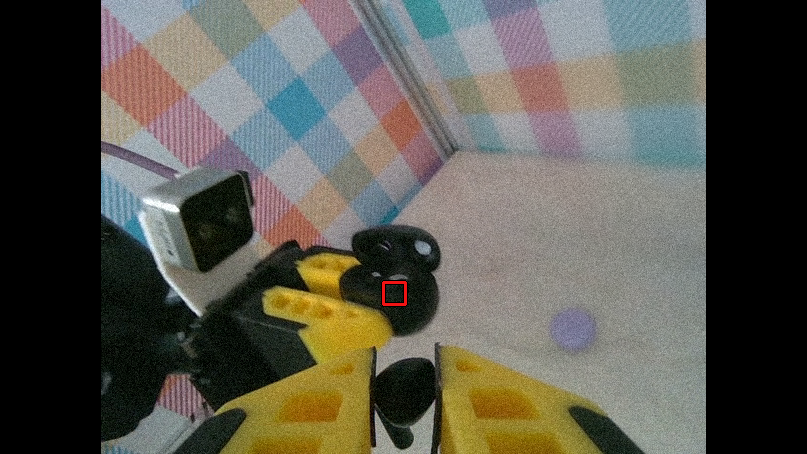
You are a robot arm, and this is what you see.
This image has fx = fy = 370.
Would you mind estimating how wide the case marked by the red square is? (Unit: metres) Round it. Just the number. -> 0.05
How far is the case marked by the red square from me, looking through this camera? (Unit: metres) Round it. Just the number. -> 0.17
